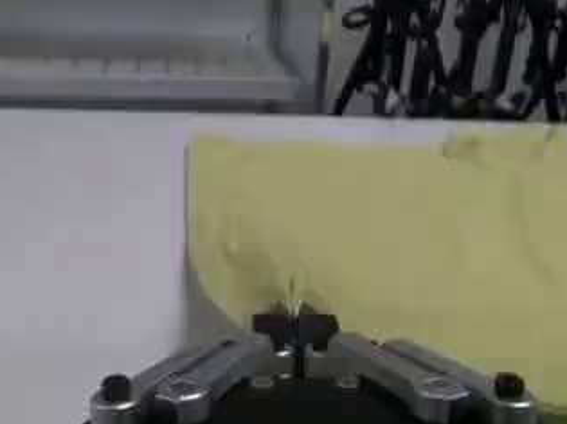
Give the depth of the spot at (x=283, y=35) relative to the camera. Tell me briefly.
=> From the lens, the spot at (x=283, y=35) is about 124.5 cm away.
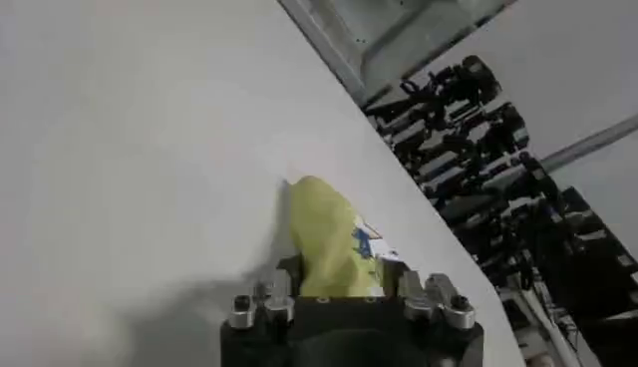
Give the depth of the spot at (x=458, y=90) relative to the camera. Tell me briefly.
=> From the lens, the spot at (x=458, y=90) is about 104.2 cm away.
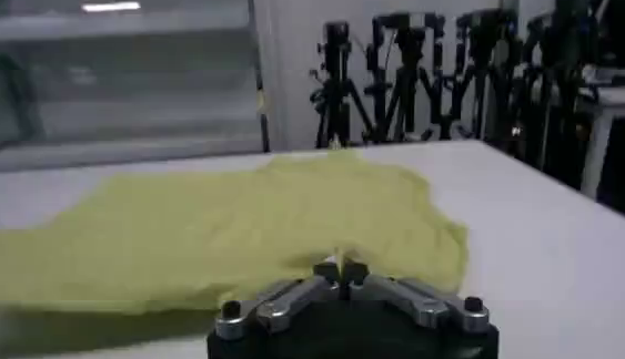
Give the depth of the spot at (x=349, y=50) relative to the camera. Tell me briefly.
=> From the lens, the spot at (x=349, y=50) is about 116.6 cm away.
